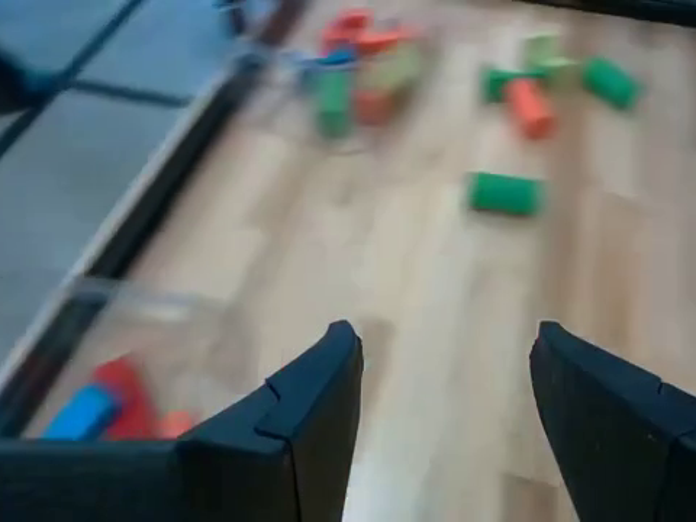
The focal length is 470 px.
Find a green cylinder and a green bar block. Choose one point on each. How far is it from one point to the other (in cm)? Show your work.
Green cylinder: at (508, 195), depth ≈ 39.7 cm
Green bar block: at (334, 79), depth ≈ 45.5 cm
Offset in the image plane ≈ 19.8 cm
Depth offset = 45.5 - 39.7 = 5.8 cm
Total distance = √(offset in the image plane² + depth offset²) = √(19.8² + 5.8²) = 20.6 cm
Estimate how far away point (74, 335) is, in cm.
34.7
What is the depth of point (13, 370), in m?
0.320
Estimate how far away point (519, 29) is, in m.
0.557
